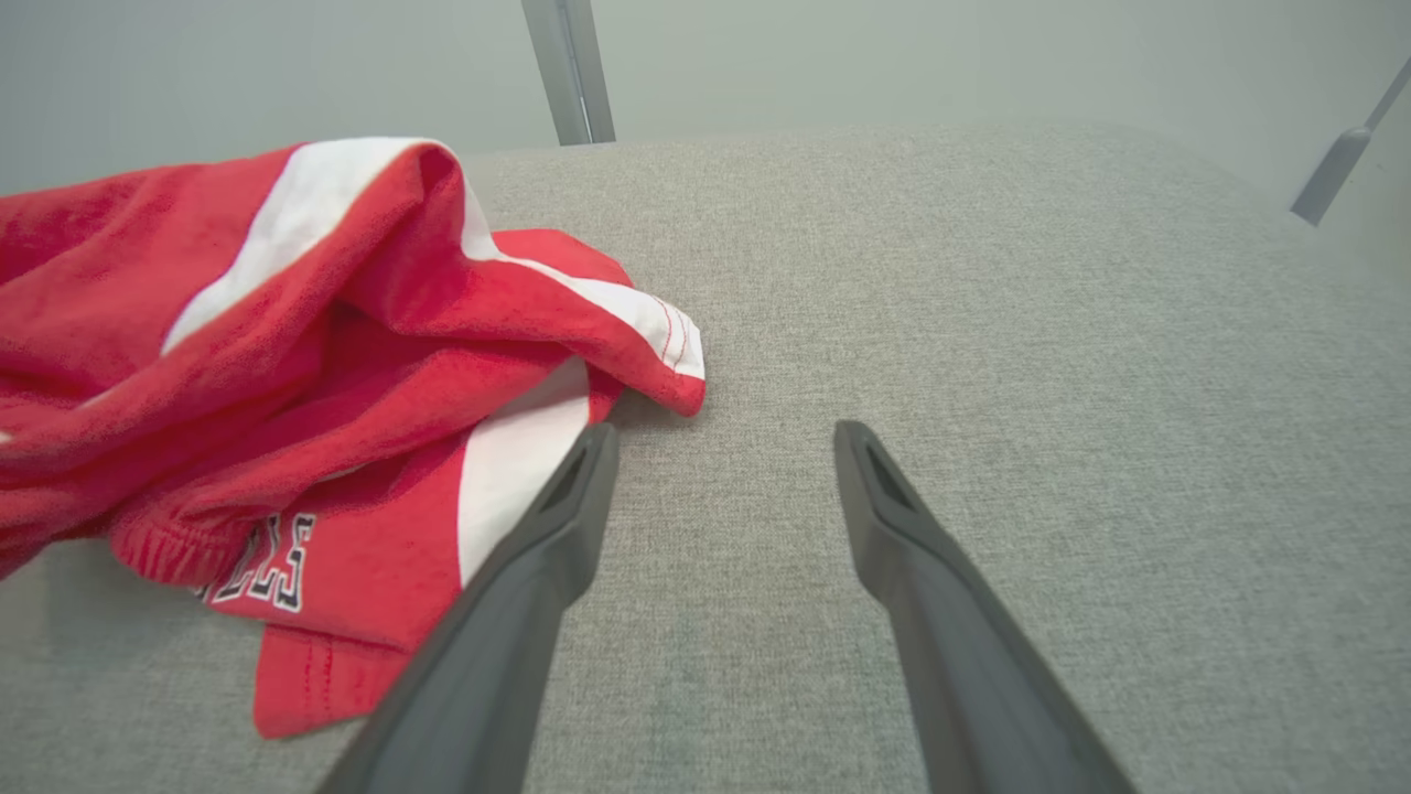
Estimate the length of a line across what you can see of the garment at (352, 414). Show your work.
Real span ≈ 14.6 cm
Opposite edges: (352, 139), (352, 715)
Span in pixels = 715 - 139 = 576 px
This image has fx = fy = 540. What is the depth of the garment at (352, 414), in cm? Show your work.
Distance = focal length × real span / span in pixels = 540 × 14.6 / 576 = 13.7 cm
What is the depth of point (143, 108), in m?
0.61
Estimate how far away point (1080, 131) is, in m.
0.33
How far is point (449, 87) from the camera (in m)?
0.60
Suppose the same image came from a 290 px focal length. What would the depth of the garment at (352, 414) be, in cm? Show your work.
Distance = focal length × real span / span in pixels = 290 × 14.6 / 576 = 7.4 cm
